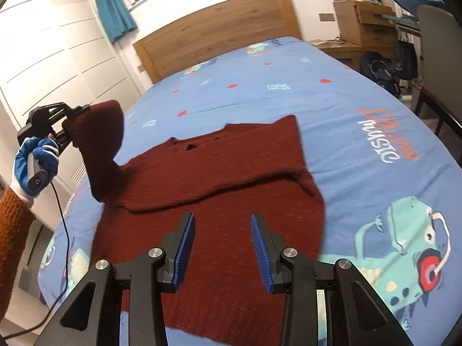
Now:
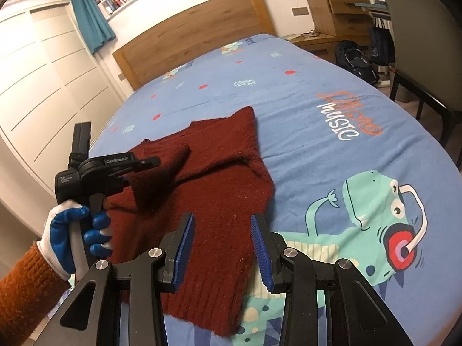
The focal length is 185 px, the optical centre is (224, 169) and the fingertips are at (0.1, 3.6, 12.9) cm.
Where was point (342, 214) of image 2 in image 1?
[385, 238]
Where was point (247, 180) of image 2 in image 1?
[297, 198]
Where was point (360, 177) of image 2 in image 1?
[402, 202]
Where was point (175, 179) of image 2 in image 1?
[213, 188]
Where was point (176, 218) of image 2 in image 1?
[215, 233]
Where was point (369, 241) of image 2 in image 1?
[406, 265]
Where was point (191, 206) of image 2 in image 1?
[234, 221]
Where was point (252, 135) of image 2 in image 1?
[300, 148]
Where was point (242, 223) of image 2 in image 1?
[296, 245]
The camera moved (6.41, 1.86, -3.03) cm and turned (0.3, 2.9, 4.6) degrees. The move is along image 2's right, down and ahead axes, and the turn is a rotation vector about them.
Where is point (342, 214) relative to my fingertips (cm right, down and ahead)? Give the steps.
Match in image 1: (385, 238)
Lens distortion: too large to triangulate
Depth ≈ 21.0 cm
Right of the camera ≈ 16.1 cm
Down from the camera ≈ 6.2 cm
Offset = (right, down, depth) - fingertips = (16.1, 6.2, 21.0) - (0.1, 3.6, 12.9) = (16.0, 2.6, 8.1) cm
Is that point where the fingertips would close? no
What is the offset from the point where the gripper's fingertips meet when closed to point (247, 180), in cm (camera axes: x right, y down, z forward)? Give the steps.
Match in image 1: (297, 198)
Lens distortion: too large to triangulate
Depth ≈ 30.2 cm
Right of the camera = (x - centre x) · depth / focal length = (247 - 224) · 30.2 / 185 = 3.8 cm
Down from the camera = (y - centre y) · depth / focal length = (180 - 169) · 30.2 / 185 = 1.8 cm
Offset = (right, down, depth) - fingertips = (3.8, 1.8, 30.2) - (0.1, 3.6, 12.9) = (3.7, -1.8, 17.3) cm
Is that point where the fingertips would close? no
